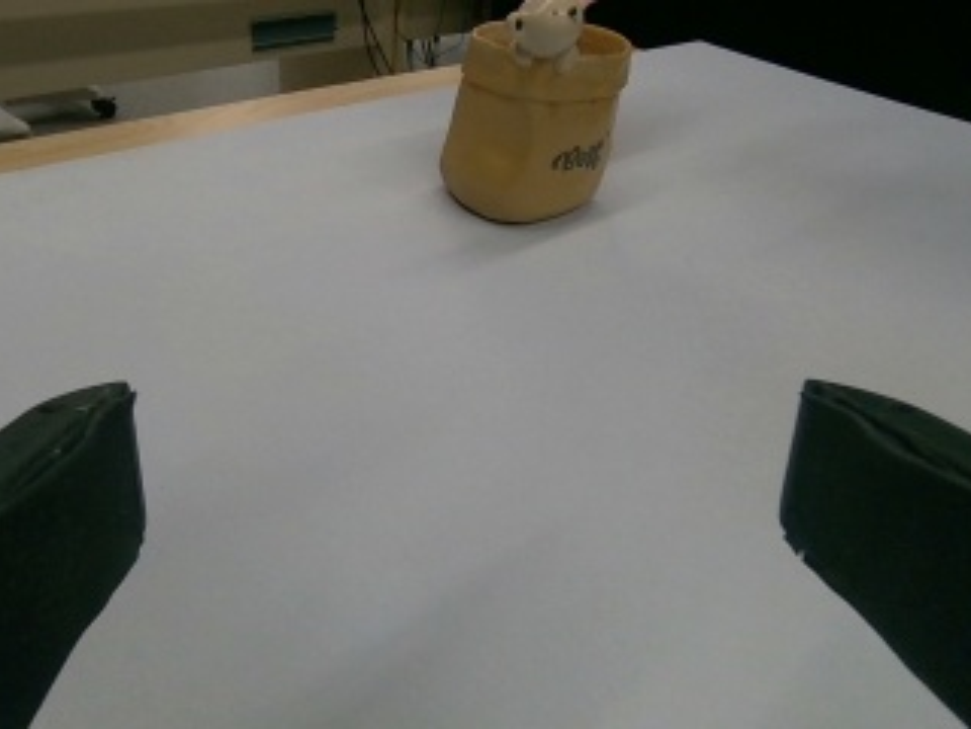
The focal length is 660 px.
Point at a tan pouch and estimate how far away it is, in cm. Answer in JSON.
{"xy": [532, 123], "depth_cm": 29.4}
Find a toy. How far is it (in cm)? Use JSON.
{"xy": [541, 31], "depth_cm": 26.4}
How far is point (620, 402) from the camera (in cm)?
23.1
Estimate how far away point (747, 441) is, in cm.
21.9
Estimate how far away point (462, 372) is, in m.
0.239
